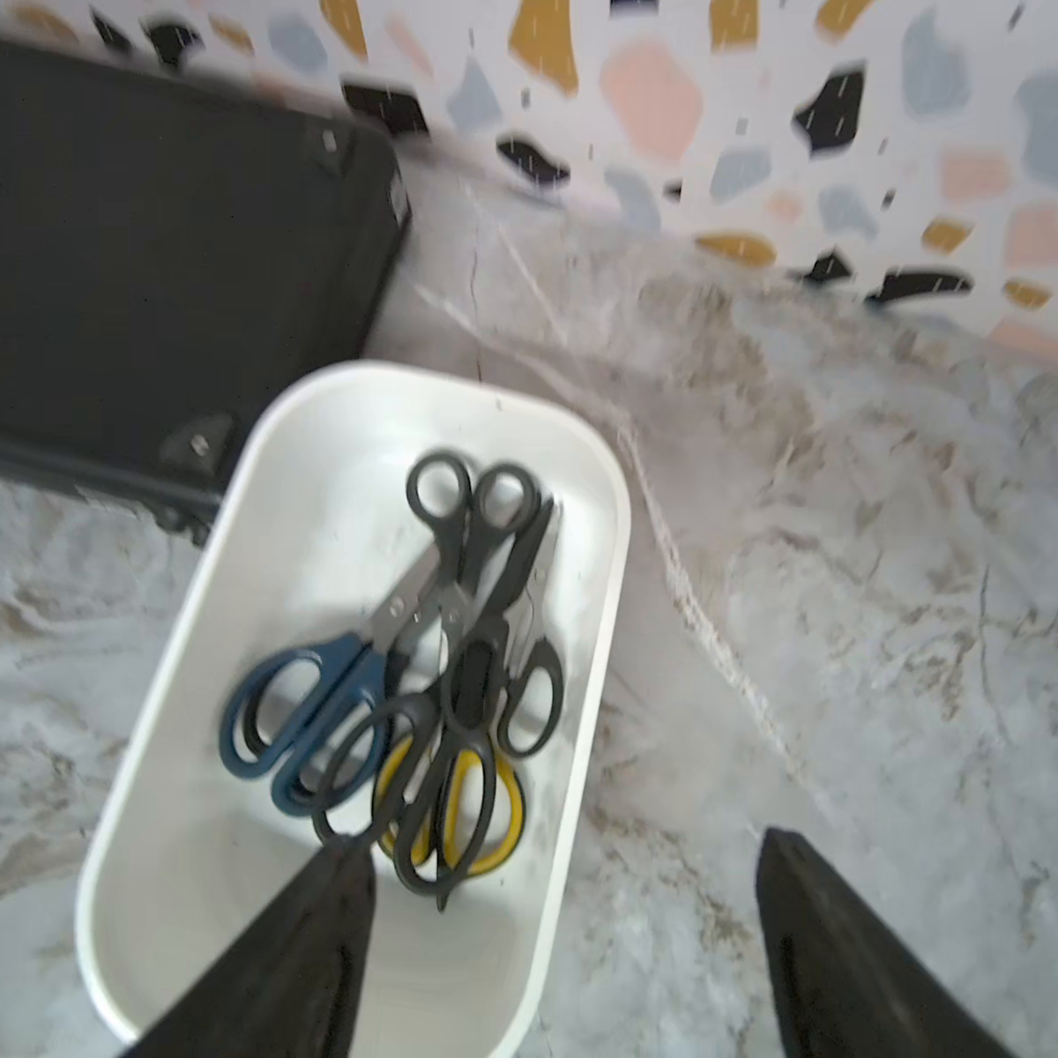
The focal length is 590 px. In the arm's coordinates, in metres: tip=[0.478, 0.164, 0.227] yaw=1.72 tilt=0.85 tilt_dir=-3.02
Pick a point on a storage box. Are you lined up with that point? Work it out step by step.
Storage box: pixel (165, 825)
Spot straight below the gripper: (561, 821)
Offset right in the image ≈ -0.157 m
Offset up in the image ≈ -0.004 m
Image right, in the arm's axes = (cos(yaw), sin(yaw)) = (cos(1.72), sin(1.72)) = (-0.149, 0.989)
Image up, in the arm's axes = (-sin(yaw), cos(yaw)) = (-0.989, -0.149)
Move = offset right × image right + offset up × image up = -0.157 × (-0.149, 0.989) + (-0.004) × (-0.989, -0.149) = (0.027, -0.155) m
Goal = tip + move = (0.478, 0.164) + (0.027, -0.155) = (0.505, 0.009) m
Length of the move = √(0.027² + (-0.155)²) = 0.157 m
Lined up (within 0.02 m)? 0.157 ≥ 0.02, so no
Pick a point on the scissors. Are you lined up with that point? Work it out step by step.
Scissors: pixel (420, 711)
Spot straight below the gripper: (561, 821)
Offset right in the image ≈ -0.063 m
Offset up in the image ≈ 0.040 m
Image right, in the arm's axes = (cos(yaw), sin(yaw)) = (cos(1.72), sin(1.72)) = (-0.149, 0.989)
Image up, in the arm's axes = (-sin(yaw), cos(yaw)) = (-0.989, -0.149)
Move = offset right × image right + offset up × image up = -0.063 × (-0.149, 0.989) + 0.040 × (-0.989, -0.149) = (-0.030, -0.068) m
Goal = tip + move = (0.478, 0.164) + (-0.030, -0.068) = (0.448, 0.096) m
Length of the move = √((-0.030)² + (-0.068)²) = 0.074 m
Lined up (within 0.02 m)? 0.074 ≥ 0.02, so no
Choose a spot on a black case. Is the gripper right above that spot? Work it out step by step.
Black case: pixel (55, 248)
Spot straight below the gripper: (561, 821)
Offset right in the image ≈ -0.241 m
Offset up in the image ≈ 0.228 m
Image right, in the arm's axes = (cos(yaw), sin(yaw)) = (cos(1.72), sin(1.72)) = (-0.149, 0.989)
Image up, in the arm's axes = (-sin(yaw), cos(yaw)) = (-0.989, -0.149)
Move = offset right × image right + offset up × image up = -0.241 × (-0.149, 0.989) + 0.228 × (-0.989, -0.149) = (-0.190, -0.272) m
Goal = tip + move = (0.478, 0.164) + (-0.190, -0.272) = (0.288, -0.108) m
Length of the move = √((-0.190)² + (-0.272)²) = 0.332 m
Lined up (within 0.02 m)? 0.332 ≥ 0.02, so no
